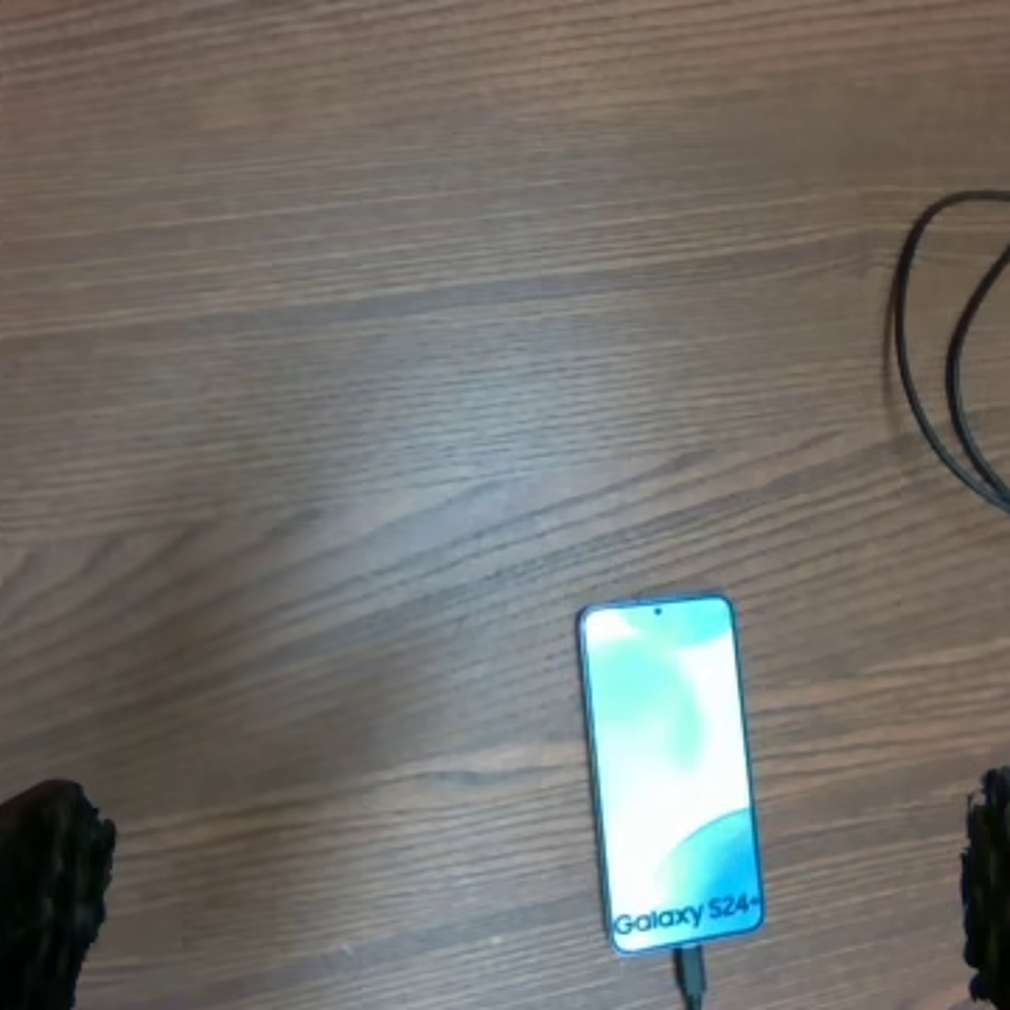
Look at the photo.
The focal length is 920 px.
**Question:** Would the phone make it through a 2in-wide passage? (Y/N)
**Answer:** N

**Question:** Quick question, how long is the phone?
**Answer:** 6.2in

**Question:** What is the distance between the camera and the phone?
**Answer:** 16.7in

